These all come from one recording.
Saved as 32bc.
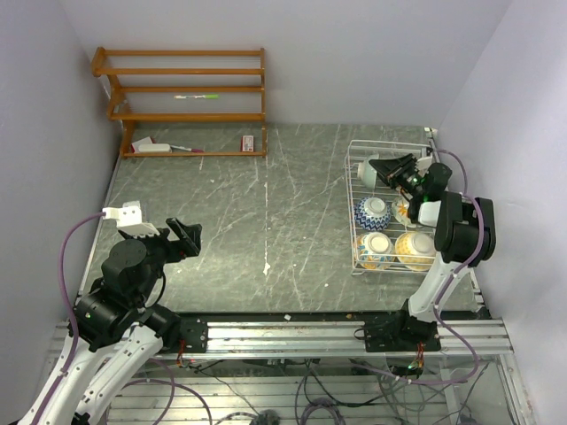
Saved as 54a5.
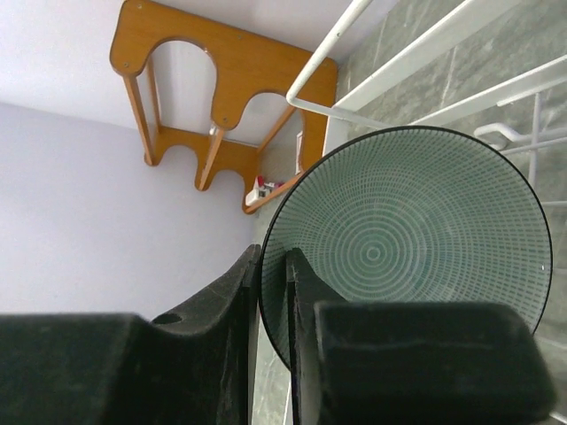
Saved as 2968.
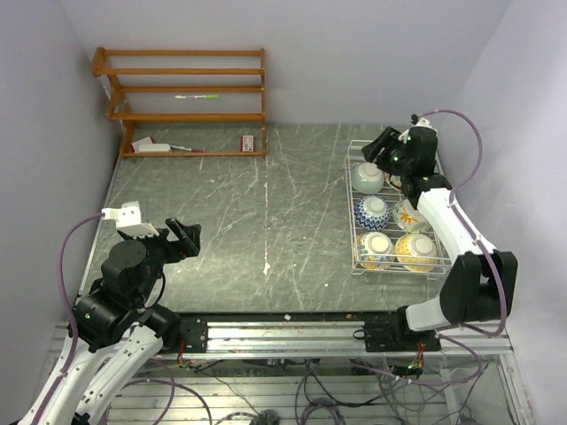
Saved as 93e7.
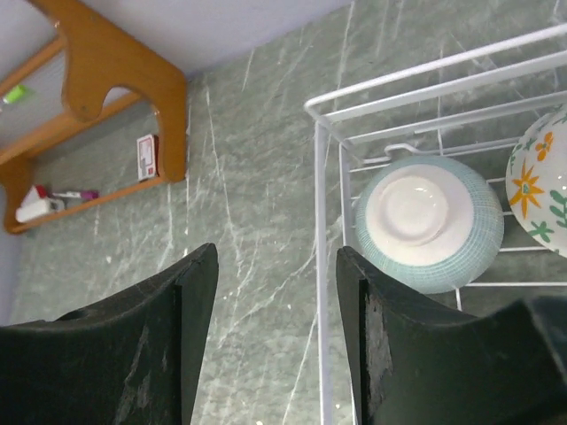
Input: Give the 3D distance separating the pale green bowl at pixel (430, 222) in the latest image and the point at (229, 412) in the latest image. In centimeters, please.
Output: 33 cm
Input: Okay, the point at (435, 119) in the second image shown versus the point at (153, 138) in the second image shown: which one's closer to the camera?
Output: the point at (435, 119) in the second image shown
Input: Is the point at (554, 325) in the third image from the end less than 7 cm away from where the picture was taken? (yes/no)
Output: no
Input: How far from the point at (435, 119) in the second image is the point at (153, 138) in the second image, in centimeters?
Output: 76 cm
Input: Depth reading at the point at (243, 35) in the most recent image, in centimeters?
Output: 48 cm
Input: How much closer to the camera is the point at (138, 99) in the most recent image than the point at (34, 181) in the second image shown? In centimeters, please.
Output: 24 cm
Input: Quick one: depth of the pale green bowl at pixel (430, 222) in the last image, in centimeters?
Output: 23 cm
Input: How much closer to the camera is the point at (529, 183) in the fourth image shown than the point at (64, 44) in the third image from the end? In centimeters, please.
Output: 33 cm
